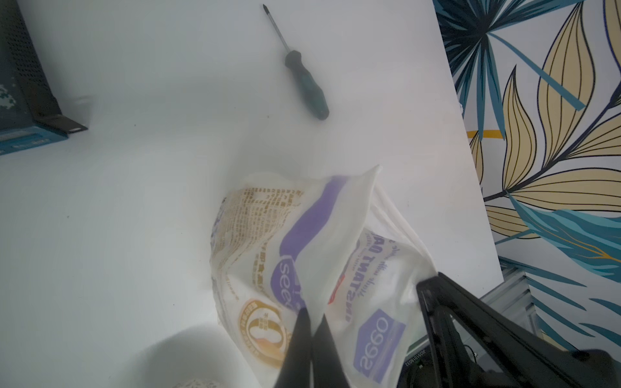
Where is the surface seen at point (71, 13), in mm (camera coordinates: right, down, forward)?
(-285, -202, 260)

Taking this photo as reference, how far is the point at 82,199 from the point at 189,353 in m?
0.219

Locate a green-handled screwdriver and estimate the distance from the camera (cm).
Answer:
[306, 83], 31.6 cm

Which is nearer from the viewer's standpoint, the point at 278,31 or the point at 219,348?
the point at 219,348

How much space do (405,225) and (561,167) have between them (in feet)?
1.453

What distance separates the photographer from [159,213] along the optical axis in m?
0.277

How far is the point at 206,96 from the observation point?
30.0 cm

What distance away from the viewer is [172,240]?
0.919 ft

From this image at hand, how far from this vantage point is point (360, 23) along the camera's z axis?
37.8 centimetres

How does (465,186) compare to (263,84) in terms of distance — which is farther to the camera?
(465,186)

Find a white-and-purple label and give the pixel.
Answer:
[302, 255]

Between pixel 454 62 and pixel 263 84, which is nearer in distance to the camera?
pixel 263 84

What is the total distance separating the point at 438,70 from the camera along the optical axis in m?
0.425

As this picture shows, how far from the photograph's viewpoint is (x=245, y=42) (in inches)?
12.57

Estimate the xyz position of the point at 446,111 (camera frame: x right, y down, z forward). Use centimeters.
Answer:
(27.0, -15.1, 42.7)

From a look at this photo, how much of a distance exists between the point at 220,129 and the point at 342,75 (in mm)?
213

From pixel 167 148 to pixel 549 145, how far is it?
23.68 inches

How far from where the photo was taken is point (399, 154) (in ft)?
1.278

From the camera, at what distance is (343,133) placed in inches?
14.12
